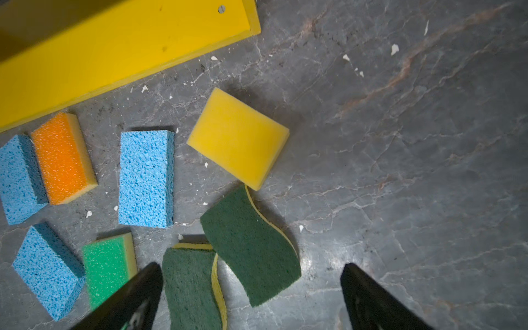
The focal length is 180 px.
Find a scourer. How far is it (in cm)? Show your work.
Pixel: (235, 135)
Opposite edges: (199, 117), (274, 161)
Apparent size = √((274 - 199)² + (161 - 117)²) = 87 px
True size ≈ 9.8 cm
Distance from the camera = focal length × true size / apparent size = 180 × 9.8 / 87 = 20.3 cm
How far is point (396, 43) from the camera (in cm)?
19.6
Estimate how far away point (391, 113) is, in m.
0.195
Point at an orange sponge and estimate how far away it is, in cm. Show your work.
Pixel: (68, 175)
Opposite edges: (51, 119), (75, 198)
Apparent size = √((75 - 51)² + (198 - 119)²) = 83 px
True size ≈ 11.9 cm
Distance from the camera = focal length × true size / apparent size = 180 × 11.9 / 83 = 25.8 cm
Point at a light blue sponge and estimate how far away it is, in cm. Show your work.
Pixel: (147, 147)
Opposite edges: (119, 178), (173, 179)
Apparent size = √((173 - 119)² + (179 - 178)²) = 54 px
True size ≈ 7.7 cm
Distance from the camera = focal length × true size / apparent size = 180 × 7.7 / 54 = 25.7 cm
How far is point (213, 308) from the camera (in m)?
0.211
